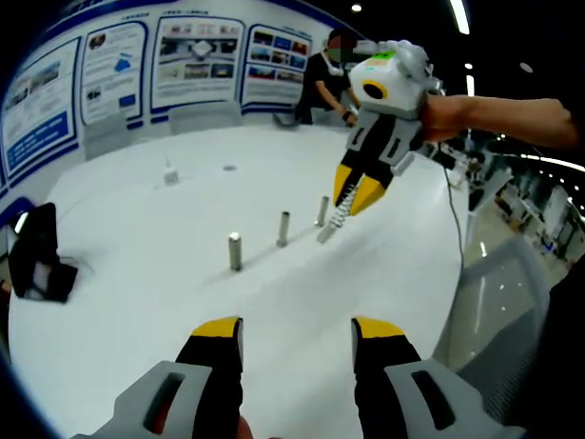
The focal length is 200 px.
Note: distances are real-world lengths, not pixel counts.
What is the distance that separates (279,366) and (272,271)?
0.129 metres

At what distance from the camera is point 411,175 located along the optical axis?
0.778 meters

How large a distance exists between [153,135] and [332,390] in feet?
7.306

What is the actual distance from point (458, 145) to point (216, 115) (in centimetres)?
640.5

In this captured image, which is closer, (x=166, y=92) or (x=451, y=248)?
(x=451, y=248)

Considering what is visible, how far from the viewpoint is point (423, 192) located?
632 millimetres

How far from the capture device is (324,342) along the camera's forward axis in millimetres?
192

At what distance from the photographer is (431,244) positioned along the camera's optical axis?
1.215ft

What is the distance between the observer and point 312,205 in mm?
423

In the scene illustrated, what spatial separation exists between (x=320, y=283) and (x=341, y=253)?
0.074 m

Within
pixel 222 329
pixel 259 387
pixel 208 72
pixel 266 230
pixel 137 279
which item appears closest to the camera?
pixel 222 329

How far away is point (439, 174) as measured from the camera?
0.978m

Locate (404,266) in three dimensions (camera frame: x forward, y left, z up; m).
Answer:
(0.307, -0.195, -0.080)

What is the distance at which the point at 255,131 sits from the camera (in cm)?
96.6

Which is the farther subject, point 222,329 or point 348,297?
point 348,297

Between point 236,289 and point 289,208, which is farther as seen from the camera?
point 289,208

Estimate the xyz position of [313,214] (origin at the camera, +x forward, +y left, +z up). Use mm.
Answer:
(395, -41, 9)

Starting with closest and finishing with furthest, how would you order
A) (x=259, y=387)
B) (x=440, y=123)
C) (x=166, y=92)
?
(x=259, y=387) < (x=440, y=123) < (x=166, y=92)

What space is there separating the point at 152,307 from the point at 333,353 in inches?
8.59

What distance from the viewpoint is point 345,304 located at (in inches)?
9.34

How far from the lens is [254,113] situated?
7.150 ft

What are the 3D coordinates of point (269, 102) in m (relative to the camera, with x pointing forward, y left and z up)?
(2.206, 0.284, 1.457)

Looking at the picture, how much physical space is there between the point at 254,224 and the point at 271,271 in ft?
0.351
